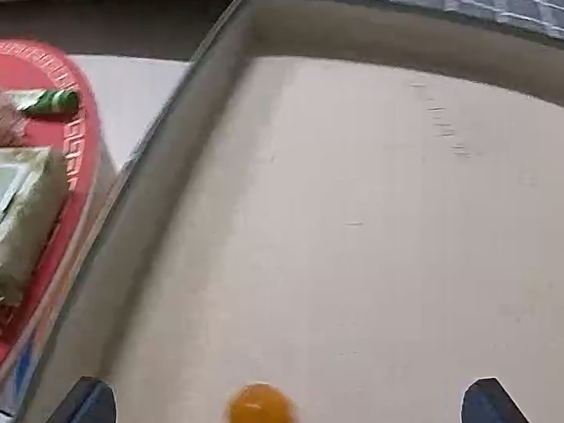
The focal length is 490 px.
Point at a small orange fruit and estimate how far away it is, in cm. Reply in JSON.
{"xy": [258, 413], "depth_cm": 12.7}
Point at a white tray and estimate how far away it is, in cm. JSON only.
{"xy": [368, 210], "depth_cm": 19.1}
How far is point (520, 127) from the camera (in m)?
0.222
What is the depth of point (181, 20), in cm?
123.2
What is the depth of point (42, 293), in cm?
38.8
